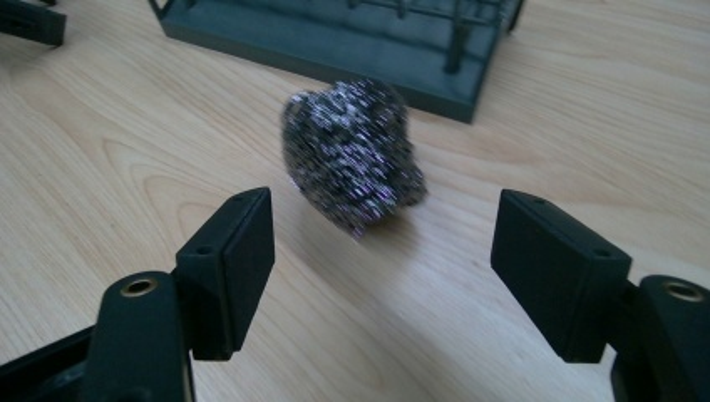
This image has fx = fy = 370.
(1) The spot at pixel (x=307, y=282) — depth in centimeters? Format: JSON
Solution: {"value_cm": 15.3}
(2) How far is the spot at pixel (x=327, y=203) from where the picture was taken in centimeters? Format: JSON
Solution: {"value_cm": 13.3}
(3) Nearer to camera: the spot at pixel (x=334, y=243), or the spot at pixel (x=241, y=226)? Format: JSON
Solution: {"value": "spot at pixel (x=241, y=226)"}
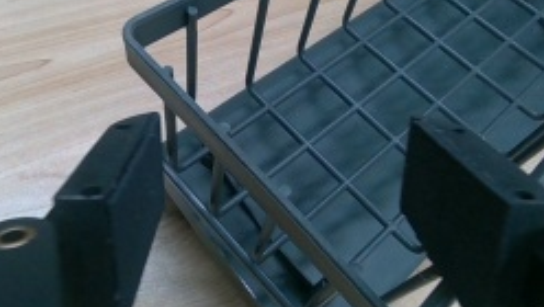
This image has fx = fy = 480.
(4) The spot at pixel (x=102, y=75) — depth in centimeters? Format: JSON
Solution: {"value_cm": 22.2}
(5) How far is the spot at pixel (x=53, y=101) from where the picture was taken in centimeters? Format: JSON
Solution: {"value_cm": 21.1}
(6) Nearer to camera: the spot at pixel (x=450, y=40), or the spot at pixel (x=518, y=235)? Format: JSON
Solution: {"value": "spot at pixel (x=518, y=235)"}
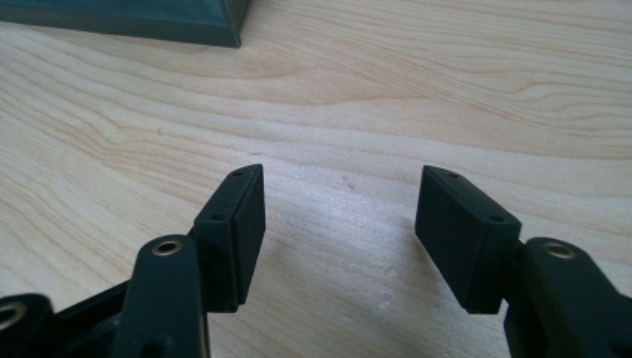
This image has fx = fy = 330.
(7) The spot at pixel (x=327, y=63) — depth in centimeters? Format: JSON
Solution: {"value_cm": 15.7}
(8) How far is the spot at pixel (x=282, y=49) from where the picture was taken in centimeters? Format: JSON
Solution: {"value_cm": 16.5}
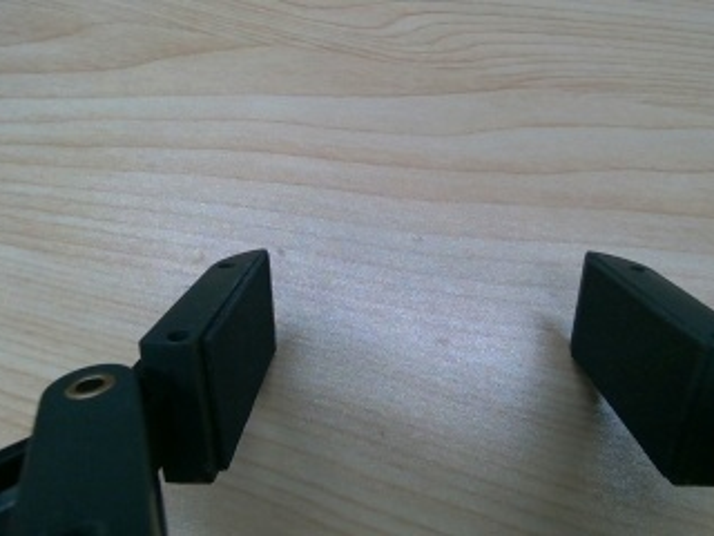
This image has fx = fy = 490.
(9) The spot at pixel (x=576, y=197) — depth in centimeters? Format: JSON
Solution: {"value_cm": 12.5}
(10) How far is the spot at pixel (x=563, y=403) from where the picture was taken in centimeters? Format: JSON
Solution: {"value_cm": 10.0}
